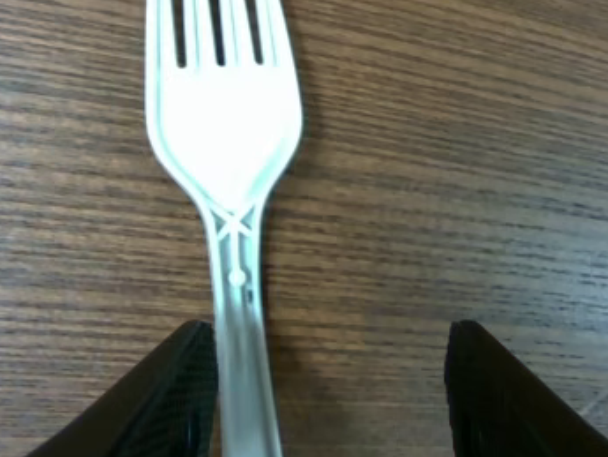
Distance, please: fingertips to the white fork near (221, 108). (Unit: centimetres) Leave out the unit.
4.6
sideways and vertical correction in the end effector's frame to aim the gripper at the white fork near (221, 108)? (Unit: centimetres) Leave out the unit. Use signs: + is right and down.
(-2.0, -3.2)
